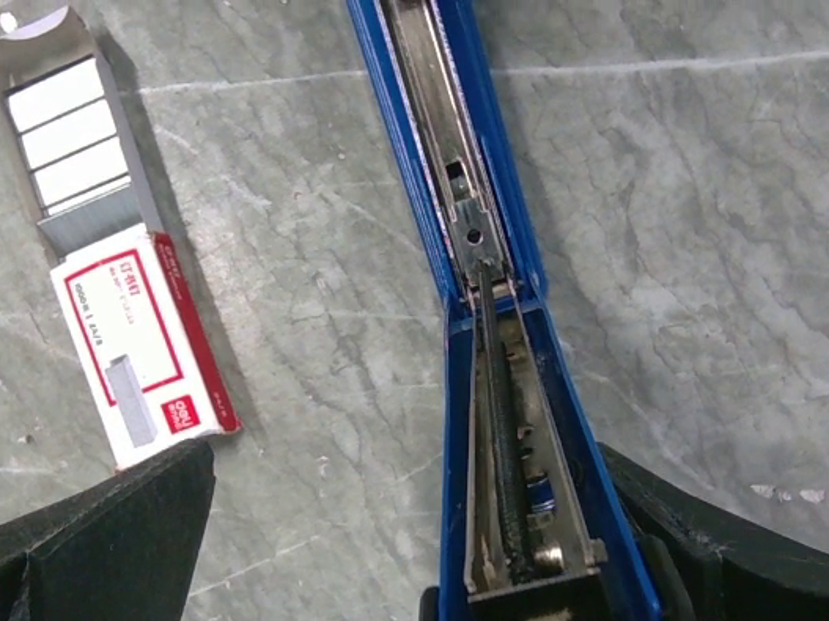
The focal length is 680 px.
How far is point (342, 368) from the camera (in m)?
0.220
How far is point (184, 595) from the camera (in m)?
0.133
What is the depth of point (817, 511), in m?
0.204
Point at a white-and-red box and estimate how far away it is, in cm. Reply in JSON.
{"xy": [128, 307], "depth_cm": 20.9}
